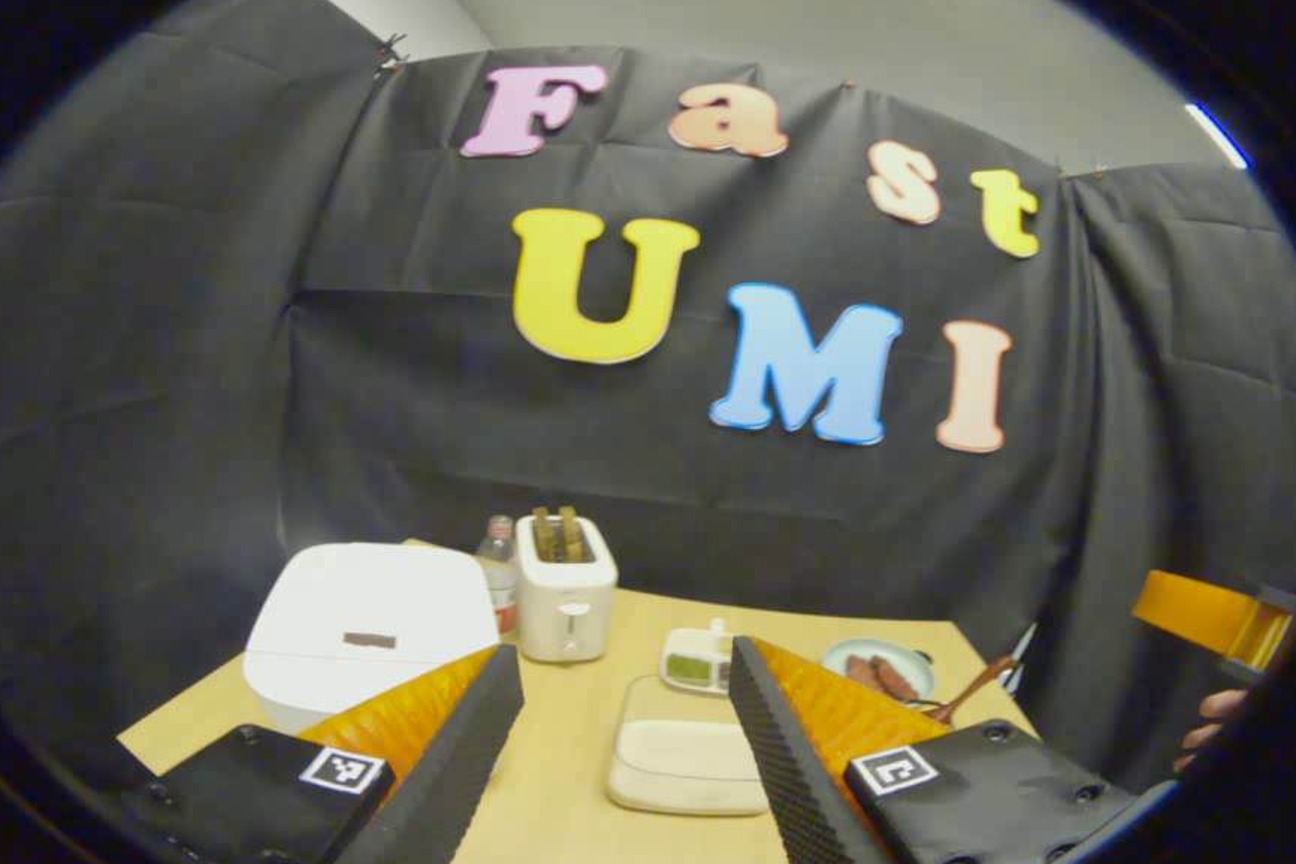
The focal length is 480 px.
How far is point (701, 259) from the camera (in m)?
0.901
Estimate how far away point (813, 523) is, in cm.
99.1
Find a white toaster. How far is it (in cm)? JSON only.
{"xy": [567, 591], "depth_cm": 66.1}
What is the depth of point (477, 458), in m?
1.002
